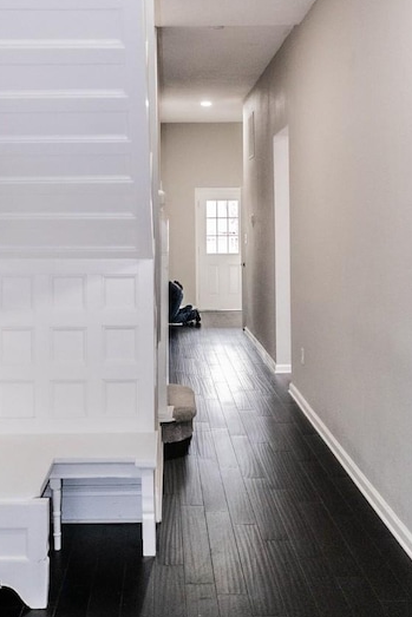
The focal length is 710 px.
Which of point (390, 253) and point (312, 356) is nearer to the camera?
point (390, 253)

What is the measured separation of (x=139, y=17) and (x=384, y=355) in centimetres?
197

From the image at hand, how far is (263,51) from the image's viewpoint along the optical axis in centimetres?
609

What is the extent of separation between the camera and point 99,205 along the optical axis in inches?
118

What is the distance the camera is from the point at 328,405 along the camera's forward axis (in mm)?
4575

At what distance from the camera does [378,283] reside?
3432 mm

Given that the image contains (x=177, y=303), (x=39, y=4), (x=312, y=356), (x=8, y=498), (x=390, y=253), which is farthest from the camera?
(x=177, y=303)

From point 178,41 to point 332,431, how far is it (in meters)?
3.33

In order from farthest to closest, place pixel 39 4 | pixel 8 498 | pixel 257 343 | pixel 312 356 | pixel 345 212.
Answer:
pixel 257 343 → pixel 312 356 → pixel 345 212 → pixel 8 498 → pixel 39 4

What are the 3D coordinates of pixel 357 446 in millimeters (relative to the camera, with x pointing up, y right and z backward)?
(-709, 787, -3935)

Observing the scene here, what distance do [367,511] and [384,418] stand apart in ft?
1.55

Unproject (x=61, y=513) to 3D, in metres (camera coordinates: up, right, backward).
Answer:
(-0.94, -0.68, -3.41)

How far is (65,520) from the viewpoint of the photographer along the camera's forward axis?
135 inches

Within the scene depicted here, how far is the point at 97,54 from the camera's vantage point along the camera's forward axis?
89.7 inches

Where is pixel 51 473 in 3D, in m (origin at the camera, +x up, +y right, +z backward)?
(-0.70, -0.67, -3.12)

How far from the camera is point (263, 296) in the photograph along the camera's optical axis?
7.38m

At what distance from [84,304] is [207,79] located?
4656 mm

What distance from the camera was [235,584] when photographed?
2893mm

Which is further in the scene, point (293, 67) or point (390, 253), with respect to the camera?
point (293, 67)

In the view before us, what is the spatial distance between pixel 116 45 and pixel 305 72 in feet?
9.67

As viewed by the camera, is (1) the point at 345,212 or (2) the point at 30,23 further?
(1) the point at 345,212

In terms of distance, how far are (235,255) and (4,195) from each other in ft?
27.2

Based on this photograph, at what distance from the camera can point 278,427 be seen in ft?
16.1
